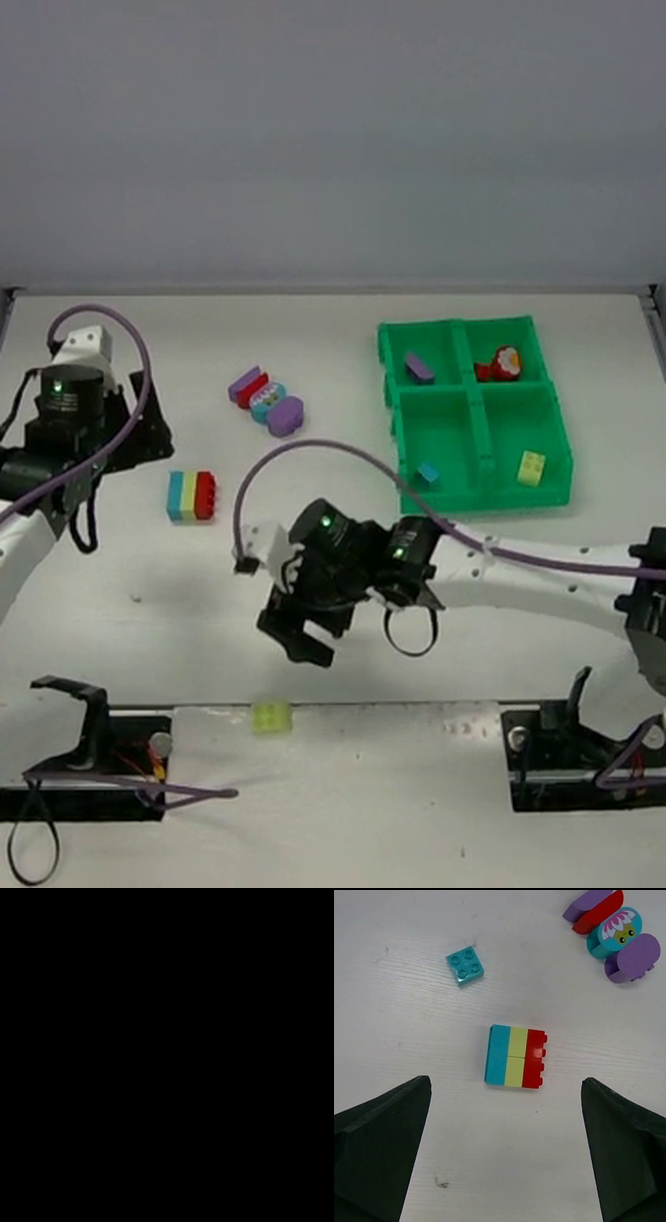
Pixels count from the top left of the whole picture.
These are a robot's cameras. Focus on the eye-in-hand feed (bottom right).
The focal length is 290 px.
the small teal brick located at [464, 965] depth: 31 centimetres
the small teal brick located at [464, 965] est. width: 3 centimetres
the striped block located at [516, 1057] distance from viewpoint: 31 centimetres
